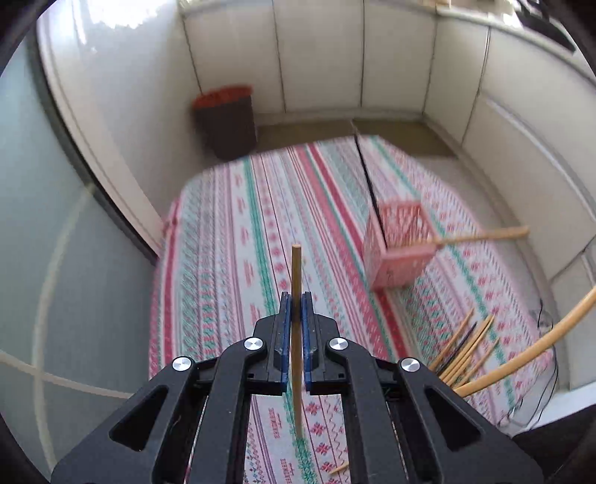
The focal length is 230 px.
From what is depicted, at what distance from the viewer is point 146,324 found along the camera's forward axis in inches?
12.77

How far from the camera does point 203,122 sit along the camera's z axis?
0.808 m

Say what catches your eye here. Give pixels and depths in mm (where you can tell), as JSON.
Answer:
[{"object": "wooden chopstick", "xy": [296, 283], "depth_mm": 120}, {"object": "black stick", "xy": [367, 179]}, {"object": "pink basket", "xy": [399, 246]}, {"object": "striped cloth", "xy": [238, 231], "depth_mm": 385}]

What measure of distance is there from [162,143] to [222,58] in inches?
22.36

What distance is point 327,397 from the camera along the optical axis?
0.749ft

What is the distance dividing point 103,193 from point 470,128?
4.090ft

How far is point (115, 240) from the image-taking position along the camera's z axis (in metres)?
0.278

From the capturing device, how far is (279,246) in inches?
14.20

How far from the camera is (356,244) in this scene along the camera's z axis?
1.158 feet

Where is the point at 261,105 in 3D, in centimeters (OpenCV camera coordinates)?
(-18.5, -70.3, 101.5)

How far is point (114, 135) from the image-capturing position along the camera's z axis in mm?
353

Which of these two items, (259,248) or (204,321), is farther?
(259,248)

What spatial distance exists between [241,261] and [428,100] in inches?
52.37

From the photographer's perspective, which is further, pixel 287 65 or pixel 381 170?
pixel 287 65

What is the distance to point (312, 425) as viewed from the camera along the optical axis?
20.9cm

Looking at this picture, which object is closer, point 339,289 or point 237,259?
point 339,289

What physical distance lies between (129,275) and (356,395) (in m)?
0.390

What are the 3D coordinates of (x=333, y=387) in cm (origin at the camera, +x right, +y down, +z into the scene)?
(1.2, 4.8, 6.5)
